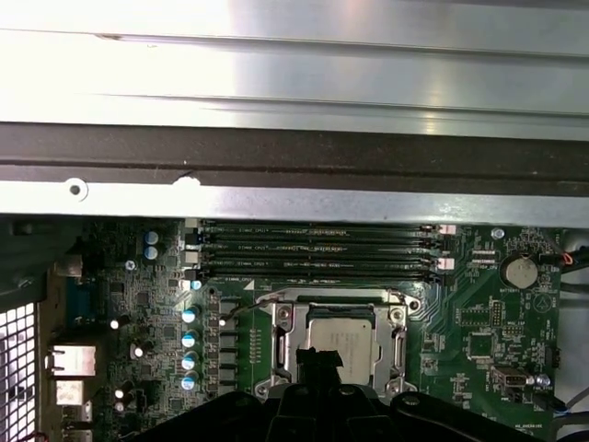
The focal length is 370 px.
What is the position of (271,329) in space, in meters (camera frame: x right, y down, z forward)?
(-0.014, 0.064, 0.226)

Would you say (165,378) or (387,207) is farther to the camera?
(165,378)

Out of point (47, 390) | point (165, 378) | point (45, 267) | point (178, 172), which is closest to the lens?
point (178, 172)

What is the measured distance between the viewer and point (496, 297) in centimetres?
23.1

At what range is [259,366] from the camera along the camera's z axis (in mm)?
228

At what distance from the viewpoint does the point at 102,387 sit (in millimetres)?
219

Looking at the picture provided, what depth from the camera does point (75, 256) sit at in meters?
0.197

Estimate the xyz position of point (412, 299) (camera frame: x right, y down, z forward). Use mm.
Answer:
(74, 46, 228)

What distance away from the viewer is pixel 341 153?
7.4 centimetres

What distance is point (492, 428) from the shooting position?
0.090 m

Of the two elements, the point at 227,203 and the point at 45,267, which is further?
the point at 45,267

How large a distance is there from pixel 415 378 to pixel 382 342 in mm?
36

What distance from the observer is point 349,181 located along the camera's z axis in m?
0.076

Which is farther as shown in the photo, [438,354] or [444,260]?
[438,354]

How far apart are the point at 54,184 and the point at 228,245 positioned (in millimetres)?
149

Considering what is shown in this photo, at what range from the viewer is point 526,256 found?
0.743 ft

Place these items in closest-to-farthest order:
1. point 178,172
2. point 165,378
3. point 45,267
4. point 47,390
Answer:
1. point 178,172
2. point 45,267
3. point 47,390
4. point 165,378

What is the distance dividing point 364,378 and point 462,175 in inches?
7.10

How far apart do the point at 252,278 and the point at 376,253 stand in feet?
0.257

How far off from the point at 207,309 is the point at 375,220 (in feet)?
0.567

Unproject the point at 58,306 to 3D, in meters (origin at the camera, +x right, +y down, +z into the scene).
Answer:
(-0.133, 0.045, 0.202)

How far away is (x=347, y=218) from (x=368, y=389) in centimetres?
7.0

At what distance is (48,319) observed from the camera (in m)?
0.194
